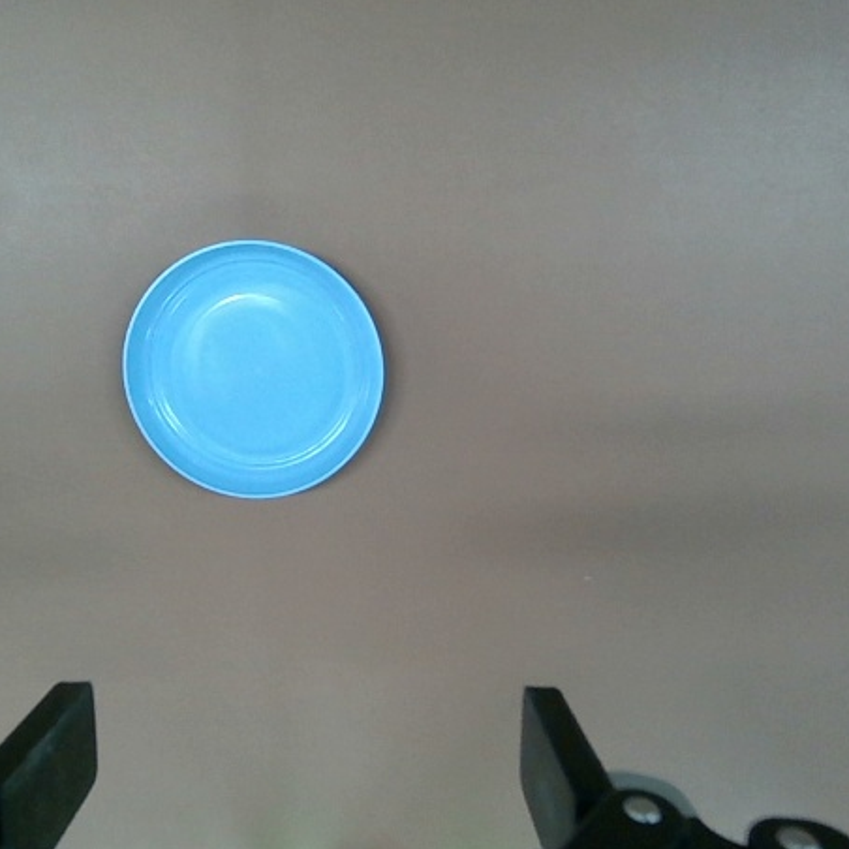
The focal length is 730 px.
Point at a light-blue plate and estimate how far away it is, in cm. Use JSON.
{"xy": [252, 342], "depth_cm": 56.4}
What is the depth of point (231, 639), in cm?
63.3
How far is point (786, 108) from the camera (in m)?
0.528
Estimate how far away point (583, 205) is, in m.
0.546
